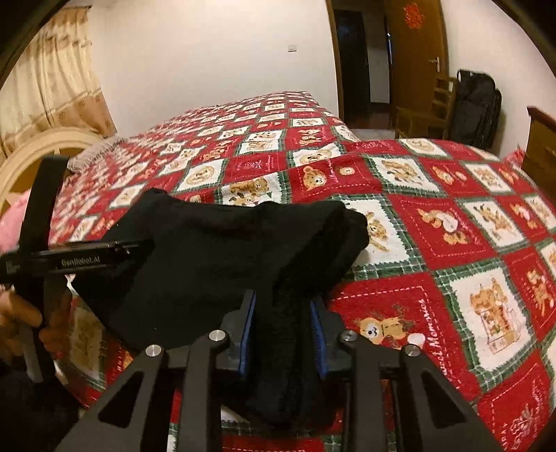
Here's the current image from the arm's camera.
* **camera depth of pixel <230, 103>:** 119.1 cm.
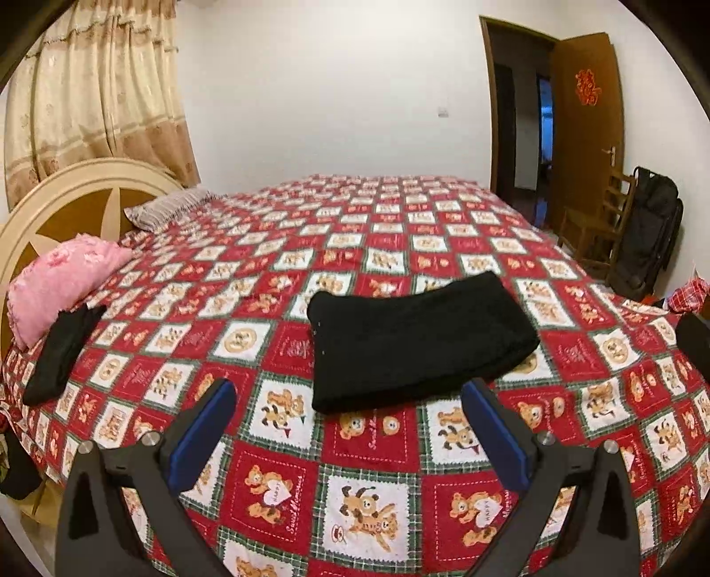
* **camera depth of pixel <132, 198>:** 116.9 cm.
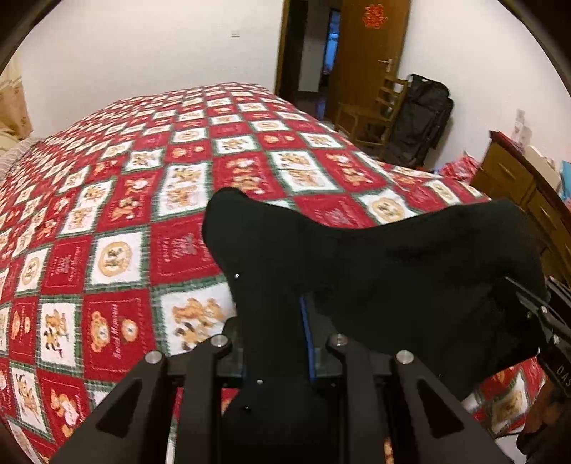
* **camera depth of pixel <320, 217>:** 27.0 cm.
